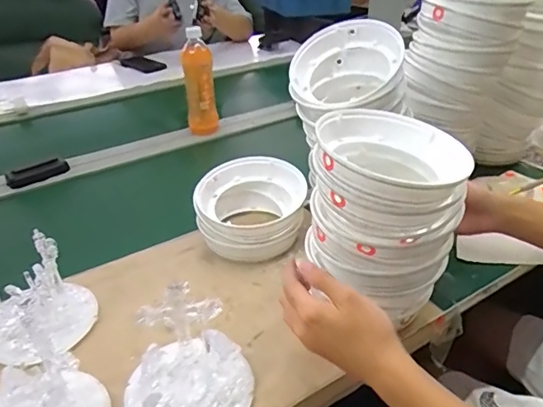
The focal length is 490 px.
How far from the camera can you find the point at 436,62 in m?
0.74

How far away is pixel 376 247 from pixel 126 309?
0.32m

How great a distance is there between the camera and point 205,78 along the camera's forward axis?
98.9cm

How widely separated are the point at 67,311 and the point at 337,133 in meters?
0.39

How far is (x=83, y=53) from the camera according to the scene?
1.57 m

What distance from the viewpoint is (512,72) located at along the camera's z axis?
2.443ft

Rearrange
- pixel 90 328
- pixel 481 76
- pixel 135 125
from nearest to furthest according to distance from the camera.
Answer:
pixel 90 328, pixel 481 76, pixel 135 125

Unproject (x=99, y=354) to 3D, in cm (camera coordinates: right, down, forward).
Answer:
(-20.3, 17.9, 56.8)

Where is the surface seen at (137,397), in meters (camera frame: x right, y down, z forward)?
(-0.137, 0.199, 0.492)

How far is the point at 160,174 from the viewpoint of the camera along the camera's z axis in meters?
1.01

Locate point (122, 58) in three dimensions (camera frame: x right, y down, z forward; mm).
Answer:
(-495, -484, 1627)

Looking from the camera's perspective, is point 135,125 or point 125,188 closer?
point 125,188

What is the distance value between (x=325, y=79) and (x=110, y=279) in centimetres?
42.7

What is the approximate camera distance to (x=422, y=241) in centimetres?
49.4

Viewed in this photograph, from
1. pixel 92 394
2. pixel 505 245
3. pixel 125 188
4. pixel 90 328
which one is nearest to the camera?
pixel 92 394

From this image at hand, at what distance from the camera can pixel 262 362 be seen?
553 mm

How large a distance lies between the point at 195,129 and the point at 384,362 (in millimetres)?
776

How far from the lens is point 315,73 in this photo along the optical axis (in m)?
0.73

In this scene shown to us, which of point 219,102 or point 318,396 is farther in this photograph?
point 219,102

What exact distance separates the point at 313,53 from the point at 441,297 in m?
0.38

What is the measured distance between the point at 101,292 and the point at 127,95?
80.4cm

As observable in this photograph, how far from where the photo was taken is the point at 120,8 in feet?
4.61
